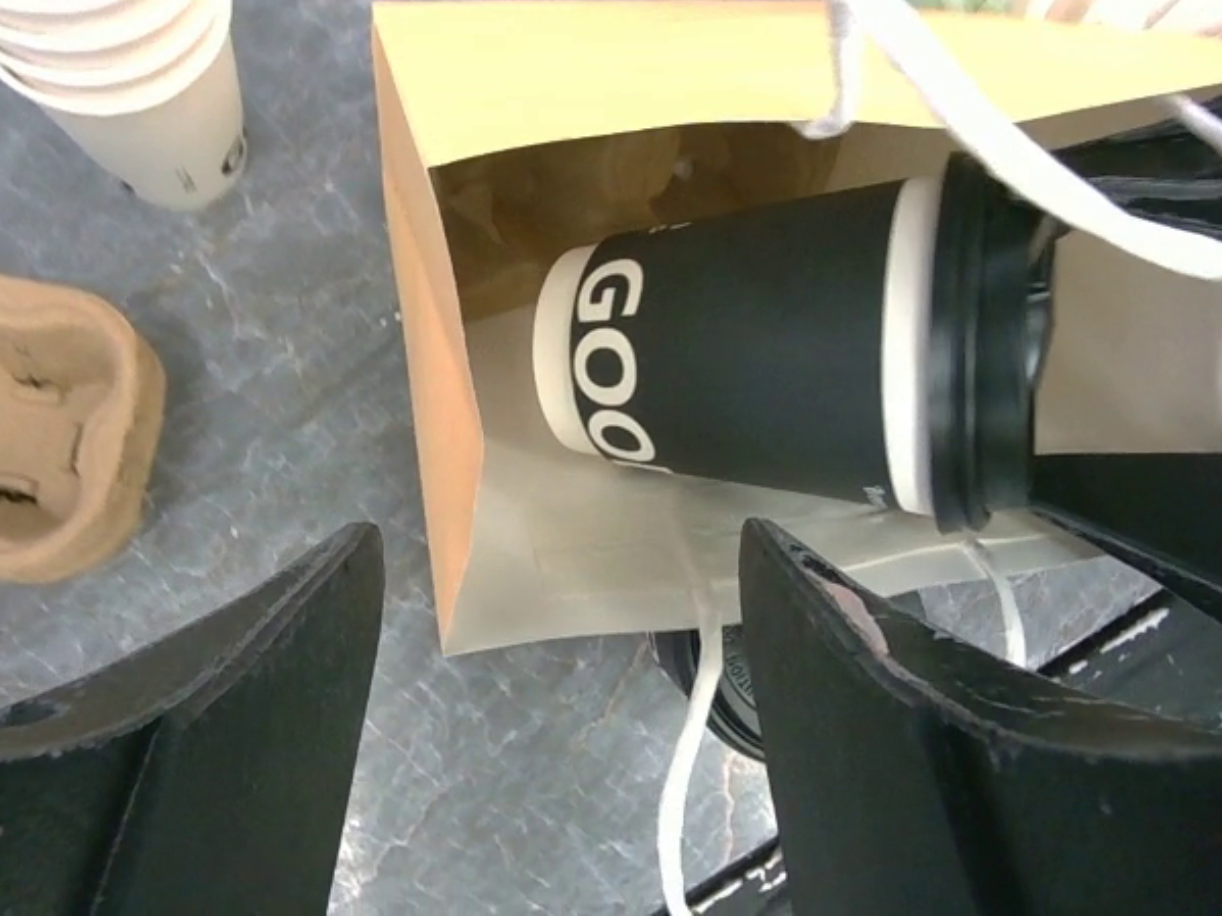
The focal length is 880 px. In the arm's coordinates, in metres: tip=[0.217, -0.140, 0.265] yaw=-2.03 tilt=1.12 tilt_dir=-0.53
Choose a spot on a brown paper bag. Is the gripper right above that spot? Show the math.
Brown paper bag: pixel (576, 543)
Spot straight below the gripper: (512, 573)
Offset right in the picture ≈ 0.018 m
Offset up in the picture ≈ 0.009 m
Picture right, in the arm's axes = (cos(yaw), sin(yaw)) = (cos(-2.03), sin(-2.03)) = (-0.443, -0.896)
Picture up, in the arm's axes = (-sin(yaw), cos(yaw)) = (0.896, -0.443)
Move = offset right × picture right + offset up × picture up = 0.018 × (-0.443, -0.896) + 0.009 × (0.896, -0.443) = (0.000, -0.020) m
New position = tip + move = (0.217, -0.140) + (0.000, -0.020) = (0.217, -0.160) m
Distance to move = √(0.000² + (-0.020)²) = 0.02000 m
Lined up (within 0.02 m)? 0.02000 ≥ 0.02, so no
